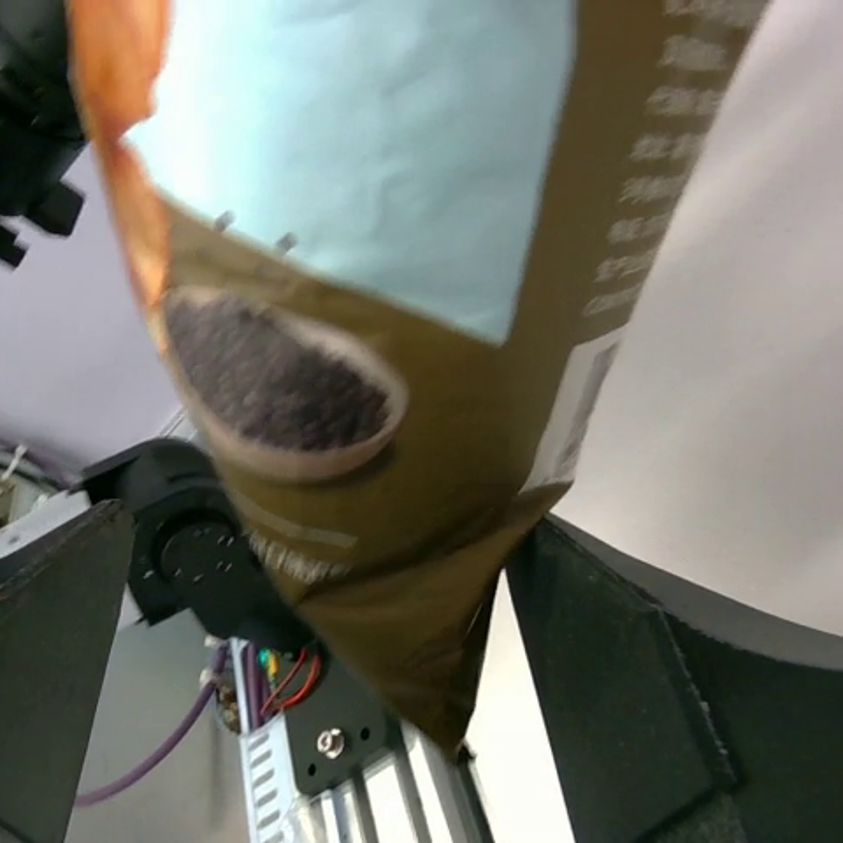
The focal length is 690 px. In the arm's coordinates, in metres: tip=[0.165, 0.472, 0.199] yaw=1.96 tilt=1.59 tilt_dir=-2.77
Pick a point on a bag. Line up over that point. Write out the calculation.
Bag: at (390, 253)
Going straight down, the gripper lands at: (687, 717)
Offset right in the image ~ 0.064 m (measured parallel to the ground, though from here the point appears left of the landing spot)
Offset up in the image ~ -0.018 m (measured parallel to the ground, though from here the point appears above the landing spot)
Image right, in the arm's axes = (cos(yaw), sin(yaw)) = (cos(1.96), sin(1.96)) = (-0.379, 0.925)
Image up, in the arm's axes = (-sin(yaw), cos(yaw)) = (-0.925, -0.379)
Move = offset right * image right + offset up * image up = 0.064 * (-0.379, 0.925) + (-0.018) * (-0.925, -0.379) = (-0.008, 0.066) m
Goal = tip + move = (0.165, 0.472) + (-0.008, 0.066) = (0.157, 0.538) m
Distance to move = sqrt((-0.008)**2 + 0.066**2) = 0.066 m
Lined up before the move (within 0.02 m)? 0.066 >= 0.02, so no
